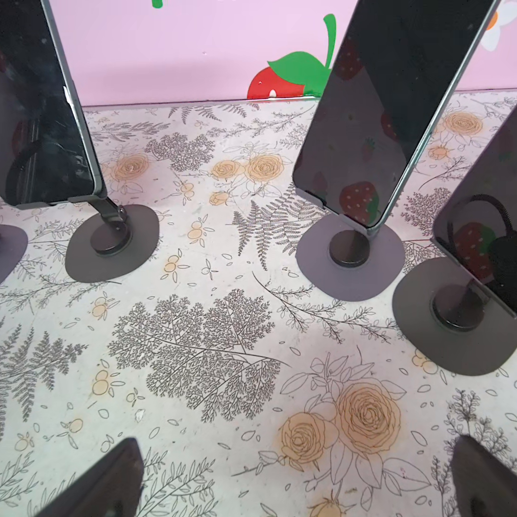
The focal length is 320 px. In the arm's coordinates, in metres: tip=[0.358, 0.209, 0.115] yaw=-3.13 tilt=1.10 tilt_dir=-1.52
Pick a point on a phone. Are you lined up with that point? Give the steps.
Phone: pixel (407, 45)
Where the gripper would land if lowered vertically: (310, 488)
Error right in the picture: about 0.064 m
Error up in the picture: about 0.172 m
Picture right, in the arm's axes = (cos(yaw), sin(yaw)) = (cos(-3.13), sin(-3.13)) = (-1.000, -0.012)
Picture up, in the arm's axes = (-sin(yaw), cos(yaw)) = (0.012, -1.000)
Move = error right * picture right + error up * picture up = 0.064 * (-1.000, -0.012) + 0.172 * (0.012, -1.000) = (-0.062, -0.173) m
Target = tip + move = (0.358, 0.209) + (-0.062, -0.173) = (0.296, 0.036) m
Distance to move = sqrt((-0.062)^2 + (-0.173)^2) = 0.184 m
Lined up (within 0.02 m)? 0.184 >= 0.02, so no
